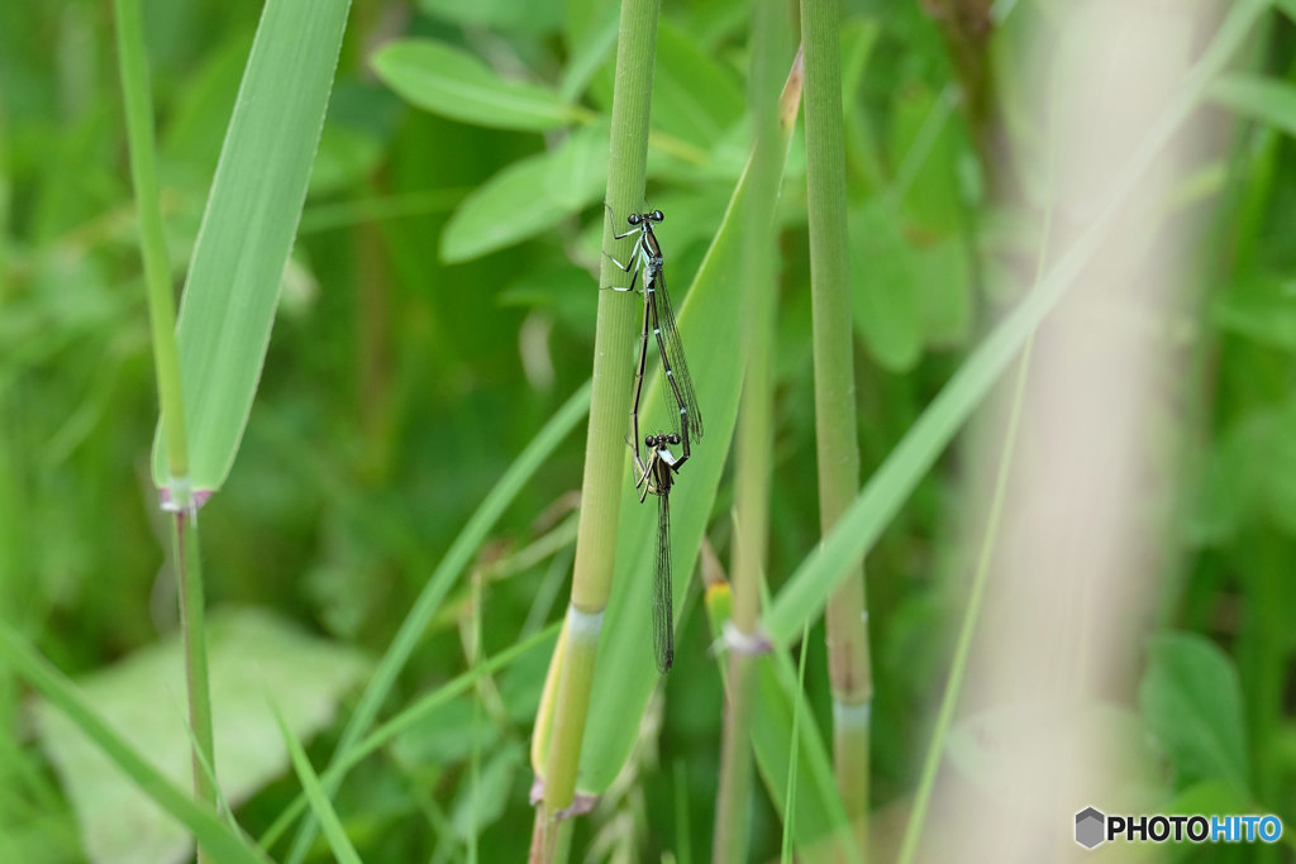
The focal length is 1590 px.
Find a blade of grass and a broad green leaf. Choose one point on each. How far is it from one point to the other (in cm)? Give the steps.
Blade of grass: at (689, 510), depth ≈ 21.0 cm
Broad green leaf: at (466, 89), depth ≈ 30.0 cm
Gap across the image ≈ 8.5 cm
Depth gap = 30.0 − 21.0 = 9.0 cm
Straight-line distance = √(gap across the image² + depth gap²) = √(8.5² + 9.0²) = 12.4 cm
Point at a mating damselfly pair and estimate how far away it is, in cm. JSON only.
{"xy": [680, 399], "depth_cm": 20.3}
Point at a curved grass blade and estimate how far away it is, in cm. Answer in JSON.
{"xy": [408, 722], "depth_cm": 23.7}
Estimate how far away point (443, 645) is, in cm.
39.0
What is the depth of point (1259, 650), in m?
0.343
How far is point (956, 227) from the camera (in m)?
0.342
